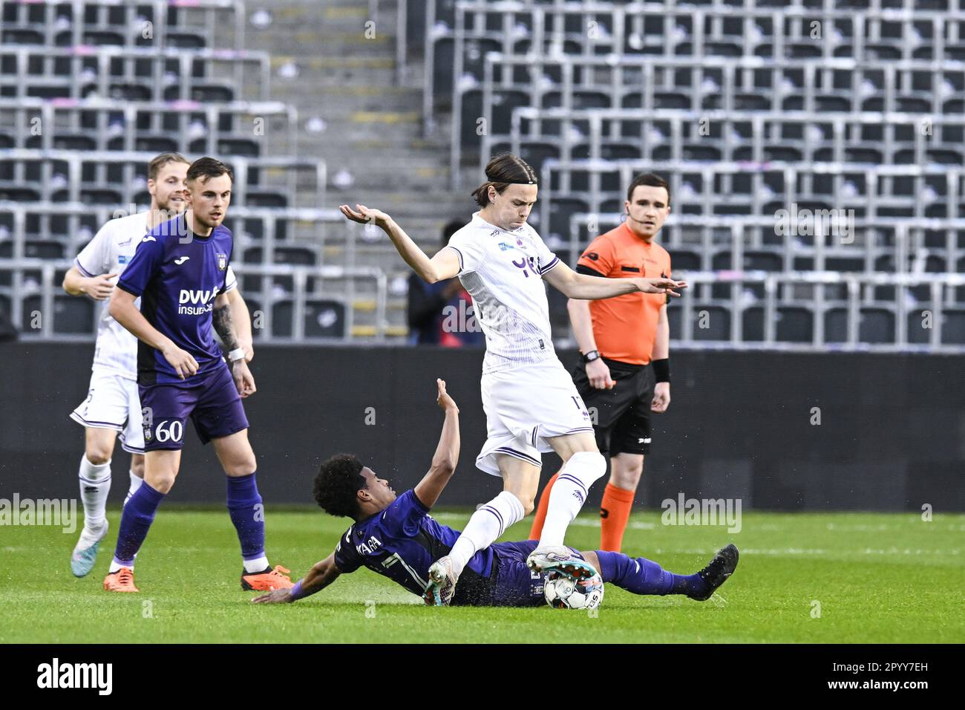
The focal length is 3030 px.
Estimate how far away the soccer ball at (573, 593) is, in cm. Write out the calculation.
Opposite edges: (543, 592), (604, 590)
Actual span: about 23.3 cm
Span in pixels = sqrt((604 - 543)^2 + (592 - 590)^2) = 61 px
Distance from the camera = focal length * actual span / span in pixels = 3030 * 23.3 / 61 = 1157.4 cm
